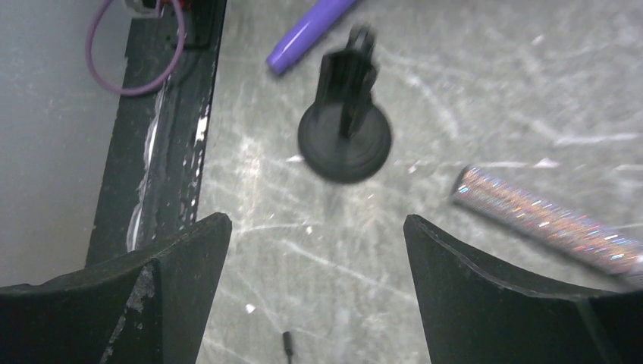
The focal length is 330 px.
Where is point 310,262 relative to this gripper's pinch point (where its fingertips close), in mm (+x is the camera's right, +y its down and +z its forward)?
(-13, 73, 222)

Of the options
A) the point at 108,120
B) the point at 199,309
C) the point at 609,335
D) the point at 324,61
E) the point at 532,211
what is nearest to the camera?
the point at 609,335

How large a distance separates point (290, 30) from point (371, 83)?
0.777ft

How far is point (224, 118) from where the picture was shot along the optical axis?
42.1 centimetres

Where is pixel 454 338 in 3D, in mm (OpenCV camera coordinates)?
(35, 44, 91)

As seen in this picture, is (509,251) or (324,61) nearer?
(324,61)

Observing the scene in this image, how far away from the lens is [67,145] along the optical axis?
0.41 metres

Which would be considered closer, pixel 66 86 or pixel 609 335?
pixel 609 335

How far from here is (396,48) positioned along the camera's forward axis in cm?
44.3

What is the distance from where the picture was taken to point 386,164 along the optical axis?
400 millimetres

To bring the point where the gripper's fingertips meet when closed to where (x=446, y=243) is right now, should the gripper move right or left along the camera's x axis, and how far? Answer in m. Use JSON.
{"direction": "right", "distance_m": 0.044}

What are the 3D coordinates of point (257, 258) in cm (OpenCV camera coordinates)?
(-7.9, 8.9, 37.3)

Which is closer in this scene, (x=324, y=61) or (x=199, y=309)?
(x=199, y=309)

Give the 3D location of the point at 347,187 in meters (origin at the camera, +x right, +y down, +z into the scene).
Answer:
(0.024, 0.009, 0.393)

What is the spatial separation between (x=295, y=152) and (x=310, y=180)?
1.64 inches

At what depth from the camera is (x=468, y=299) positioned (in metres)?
0.08

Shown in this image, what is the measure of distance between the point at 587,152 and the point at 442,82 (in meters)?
0.20

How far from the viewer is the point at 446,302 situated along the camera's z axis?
3.81 inches

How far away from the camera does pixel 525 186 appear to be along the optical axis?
0.39 metres

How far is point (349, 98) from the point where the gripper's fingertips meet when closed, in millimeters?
118

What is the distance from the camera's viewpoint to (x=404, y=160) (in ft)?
1.32

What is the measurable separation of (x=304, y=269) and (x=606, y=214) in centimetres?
35.7

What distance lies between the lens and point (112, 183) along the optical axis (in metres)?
0.40

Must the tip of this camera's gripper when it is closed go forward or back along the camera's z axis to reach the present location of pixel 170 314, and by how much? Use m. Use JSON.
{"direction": "back", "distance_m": 0.054}

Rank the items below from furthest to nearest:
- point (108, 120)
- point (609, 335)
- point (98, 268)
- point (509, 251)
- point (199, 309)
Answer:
point (108, 120)
point (509, 251)
point (199, 309)
point (98, 268)
point (609, 335)

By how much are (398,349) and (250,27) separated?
44.7 centimetres

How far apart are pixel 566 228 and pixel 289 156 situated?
31.4 cm
